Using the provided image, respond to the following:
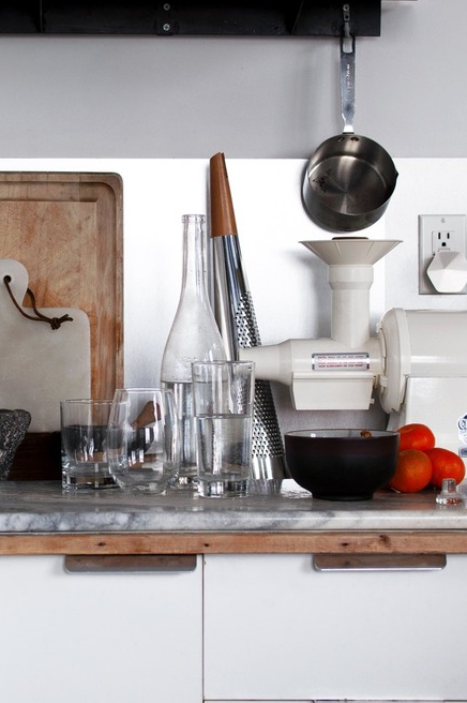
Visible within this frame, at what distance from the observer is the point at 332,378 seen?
1928 mm

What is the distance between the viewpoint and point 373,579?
61.7 inches

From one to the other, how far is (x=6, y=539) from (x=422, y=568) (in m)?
0.54

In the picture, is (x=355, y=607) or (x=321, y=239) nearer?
(x=355, y=607)

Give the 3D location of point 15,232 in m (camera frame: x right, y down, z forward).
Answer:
(-0.38, -0.21, 2.06)

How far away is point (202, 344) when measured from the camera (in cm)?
194

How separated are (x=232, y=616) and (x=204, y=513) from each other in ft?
0.45

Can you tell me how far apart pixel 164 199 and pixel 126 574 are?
78 cm

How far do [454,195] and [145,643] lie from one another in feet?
3.35

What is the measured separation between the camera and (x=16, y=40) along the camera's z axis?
2.06 meters

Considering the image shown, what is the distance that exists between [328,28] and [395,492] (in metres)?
0.84

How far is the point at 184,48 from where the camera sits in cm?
209

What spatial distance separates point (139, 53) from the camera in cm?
208

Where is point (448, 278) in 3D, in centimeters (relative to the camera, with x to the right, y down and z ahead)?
(38, -13, 212)

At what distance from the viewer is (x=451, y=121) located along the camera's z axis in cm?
214

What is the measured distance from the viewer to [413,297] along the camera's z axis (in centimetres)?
215

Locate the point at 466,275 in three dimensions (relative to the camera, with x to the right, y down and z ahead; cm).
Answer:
(41, -13, 212)

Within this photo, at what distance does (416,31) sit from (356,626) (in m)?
1.09

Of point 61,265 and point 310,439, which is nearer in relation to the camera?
point 310,439

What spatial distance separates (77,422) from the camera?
5.81 ft

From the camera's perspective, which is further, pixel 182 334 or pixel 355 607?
pixel 182 334
